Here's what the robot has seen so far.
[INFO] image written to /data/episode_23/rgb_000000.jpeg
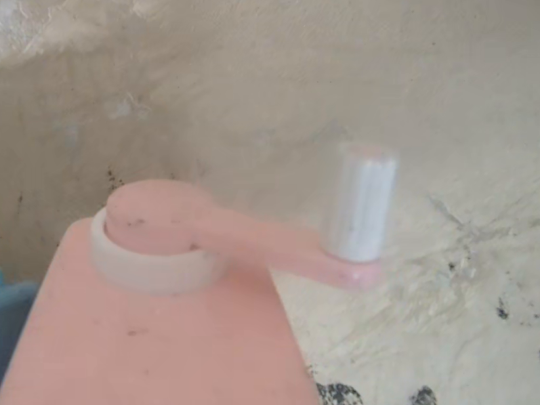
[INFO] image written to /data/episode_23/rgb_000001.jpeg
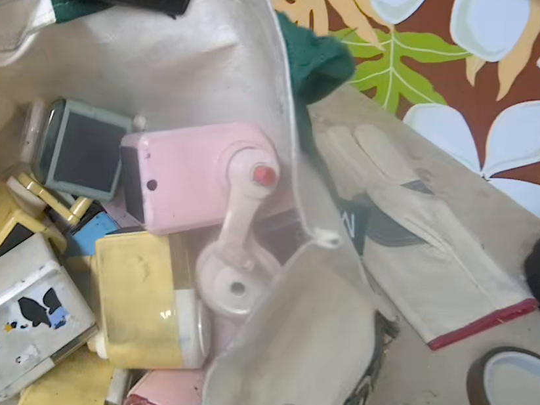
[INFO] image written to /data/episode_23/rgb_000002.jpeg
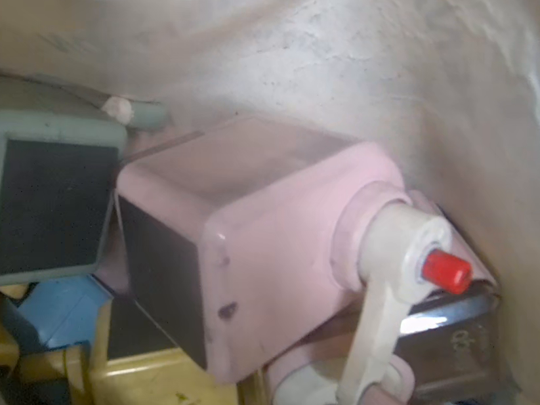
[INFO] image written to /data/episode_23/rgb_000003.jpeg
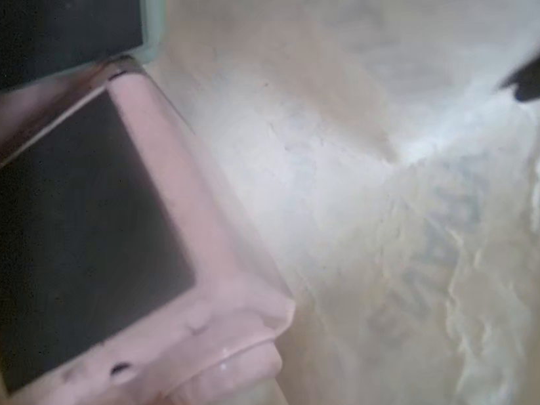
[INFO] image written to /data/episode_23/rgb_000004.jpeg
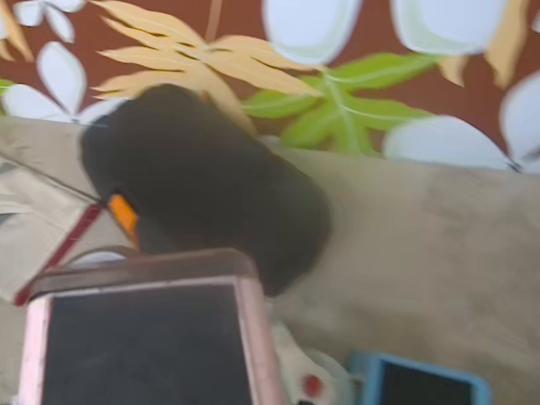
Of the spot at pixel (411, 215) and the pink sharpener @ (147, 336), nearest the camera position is the pink sharpener @ (147, 336).
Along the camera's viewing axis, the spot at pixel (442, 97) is 47.0 cm out.
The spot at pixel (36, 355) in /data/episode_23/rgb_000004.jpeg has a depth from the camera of 8.6 cm.
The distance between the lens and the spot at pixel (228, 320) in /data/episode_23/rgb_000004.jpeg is 9.7 cm.
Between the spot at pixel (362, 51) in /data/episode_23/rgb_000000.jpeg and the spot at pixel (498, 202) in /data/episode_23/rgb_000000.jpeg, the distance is 8.0 cm.
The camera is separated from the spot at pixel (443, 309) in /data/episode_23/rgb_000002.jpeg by 17.7 cm.
